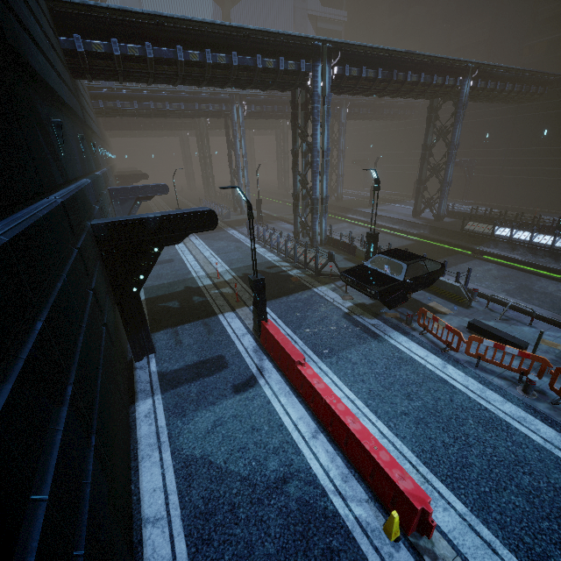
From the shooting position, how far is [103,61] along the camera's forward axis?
480 inches

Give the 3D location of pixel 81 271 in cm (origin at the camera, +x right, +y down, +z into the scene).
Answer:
(-392, -18, 551)

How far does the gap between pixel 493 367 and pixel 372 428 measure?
4.91 metres

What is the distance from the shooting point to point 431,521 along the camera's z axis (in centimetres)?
493

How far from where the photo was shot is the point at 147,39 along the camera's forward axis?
12.5m

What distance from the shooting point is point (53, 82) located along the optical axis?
25.7 feet

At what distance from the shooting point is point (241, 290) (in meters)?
14.8

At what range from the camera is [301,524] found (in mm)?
5410

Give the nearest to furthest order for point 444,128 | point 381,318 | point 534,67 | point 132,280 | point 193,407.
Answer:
point 193,407
point 132,280
point 381,318
point 444,128
point 534,67

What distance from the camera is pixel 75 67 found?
12172 mm

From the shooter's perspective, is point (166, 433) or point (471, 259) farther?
point (471, 259)

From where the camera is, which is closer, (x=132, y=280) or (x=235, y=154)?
(x=132, y=280)

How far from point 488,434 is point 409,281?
528 centimetres

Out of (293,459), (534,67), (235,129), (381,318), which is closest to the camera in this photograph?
(293,459)

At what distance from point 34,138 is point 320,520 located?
930 centimetres

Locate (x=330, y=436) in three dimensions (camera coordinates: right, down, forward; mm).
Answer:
(1266, 3909, 7047)

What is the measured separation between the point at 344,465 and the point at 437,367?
185 inches

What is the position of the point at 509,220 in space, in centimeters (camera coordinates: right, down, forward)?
(1904, -499, 2330)

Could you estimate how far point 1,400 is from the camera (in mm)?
2123

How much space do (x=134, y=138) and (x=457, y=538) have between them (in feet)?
296

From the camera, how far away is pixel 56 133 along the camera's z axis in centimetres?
752

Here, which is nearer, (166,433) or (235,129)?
(166,433)

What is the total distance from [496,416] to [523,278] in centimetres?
1404
